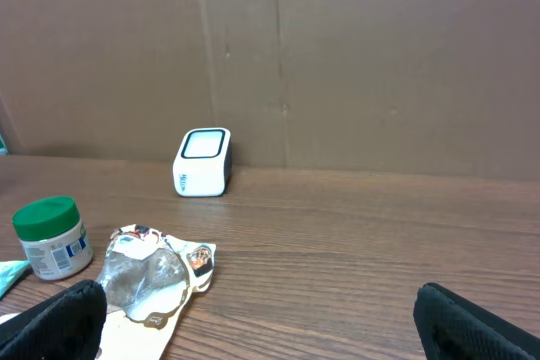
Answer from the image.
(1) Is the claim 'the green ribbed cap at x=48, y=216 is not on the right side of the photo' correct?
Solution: yes
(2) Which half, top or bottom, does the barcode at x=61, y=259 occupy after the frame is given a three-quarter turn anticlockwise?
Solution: top
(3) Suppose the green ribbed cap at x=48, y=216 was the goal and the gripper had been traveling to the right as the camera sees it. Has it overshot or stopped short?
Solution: overshot
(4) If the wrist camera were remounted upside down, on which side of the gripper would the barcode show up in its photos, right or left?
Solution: right
